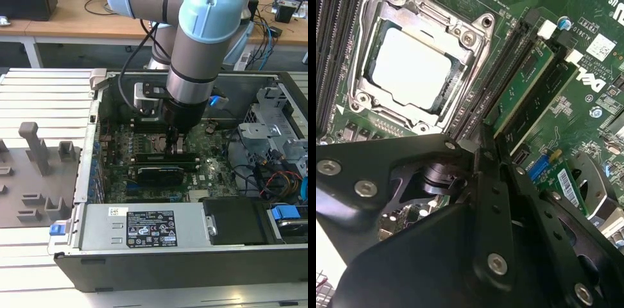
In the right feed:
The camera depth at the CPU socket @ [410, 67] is 16.0 cm.
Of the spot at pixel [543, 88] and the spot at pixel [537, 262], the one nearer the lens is the spot at pixel [537, 262].
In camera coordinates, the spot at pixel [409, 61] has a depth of 15.8 cm.
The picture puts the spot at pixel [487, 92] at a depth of 17.0 cm.
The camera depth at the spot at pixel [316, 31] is 15.8 cm.
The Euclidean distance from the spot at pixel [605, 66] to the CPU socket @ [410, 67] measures 12.2 cm.
